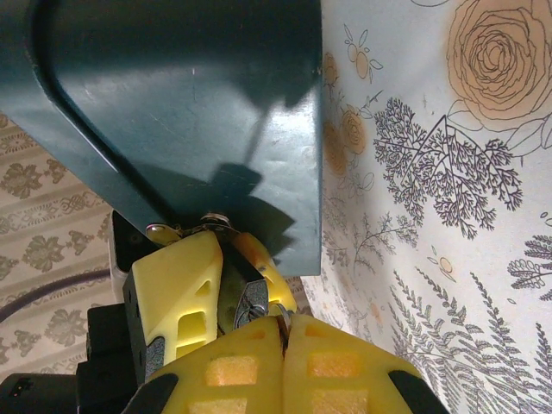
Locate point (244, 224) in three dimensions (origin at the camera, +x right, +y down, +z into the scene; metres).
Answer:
(-0.013, 0.007, 0.131)

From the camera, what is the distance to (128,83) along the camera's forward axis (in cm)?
7.0

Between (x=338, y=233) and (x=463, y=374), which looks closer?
(x=463, y=374)

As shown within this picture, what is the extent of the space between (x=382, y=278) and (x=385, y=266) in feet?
0.050

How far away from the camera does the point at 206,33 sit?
0.212ft

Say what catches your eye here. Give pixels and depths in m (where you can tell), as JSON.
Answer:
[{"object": "key", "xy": [279, 310]}, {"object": "padlock", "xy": [247, 291], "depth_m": 0.109}]

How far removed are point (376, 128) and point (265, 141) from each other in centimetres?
10.2

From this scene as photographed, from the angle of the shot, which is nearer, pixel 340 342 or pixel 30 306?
pixel 340 342

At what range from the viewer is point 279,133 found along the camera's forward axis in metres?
0.085

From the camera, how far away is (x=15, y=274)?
605 mm

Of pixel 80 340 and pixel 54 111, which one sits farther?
pixel 80 340

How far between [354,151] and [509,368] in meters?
0.130

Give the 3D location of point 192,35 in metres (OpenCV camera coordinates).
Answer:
(-0.017, -0.033, 0.065)

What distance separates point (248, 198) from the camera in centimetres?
11.4

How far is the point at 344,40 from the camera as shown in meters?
0.172

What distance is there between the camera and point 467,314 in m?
0.147

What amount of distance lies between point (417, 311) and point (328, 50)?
0.525 feet

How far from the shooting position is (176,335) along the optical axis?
11.4 centimetres
